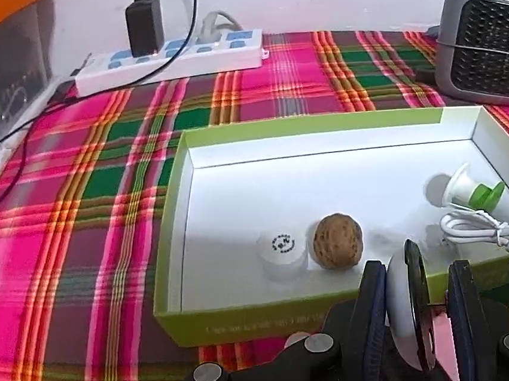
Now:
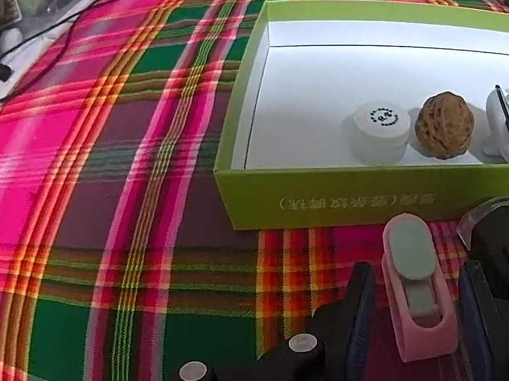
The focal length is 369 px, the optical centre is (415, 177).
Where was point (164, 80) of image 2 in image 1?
[110, 206]
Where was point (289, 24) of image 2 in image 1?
[206, 148]
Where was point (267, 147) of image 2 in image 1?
[198, 274]
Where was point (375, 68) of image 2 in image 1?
[284, 183]
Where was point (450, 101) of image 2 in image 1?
[337, 224]
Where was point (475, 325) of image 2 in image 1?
on the gripper
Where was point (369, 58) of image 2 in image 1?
[279, 172]
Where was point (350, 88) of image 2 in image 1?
[262, 207]
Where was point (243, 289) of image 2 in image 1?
out of view
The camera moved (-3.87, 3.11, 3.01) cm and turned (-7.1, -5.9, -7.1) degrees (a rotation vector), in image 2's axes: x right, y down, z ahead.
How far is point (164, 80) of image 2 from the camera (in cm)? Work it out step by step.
In image 1: (110, 206)
Lens distortion: too large to triangulate
Depth by eye ≈ 18.8 cm
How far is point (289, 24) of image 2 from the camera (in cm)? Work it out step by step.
In image 1: (206, 148)
Lens distortion: too large to triangulate
Depth by eye ≈ 21.1 cm
